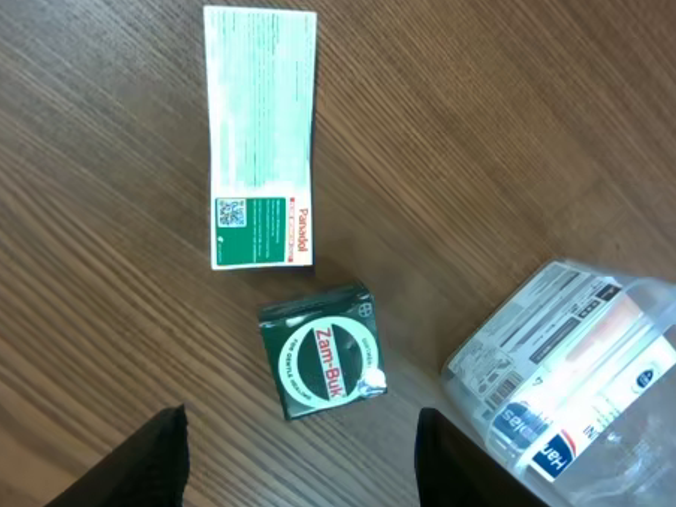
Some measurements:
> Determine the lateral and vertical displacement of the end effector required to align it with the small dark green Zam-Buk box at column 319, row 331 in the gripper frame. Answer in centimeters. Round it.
right 1, down 7
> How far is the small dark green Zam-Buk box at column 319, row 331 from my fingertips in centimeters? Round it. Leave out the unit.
16
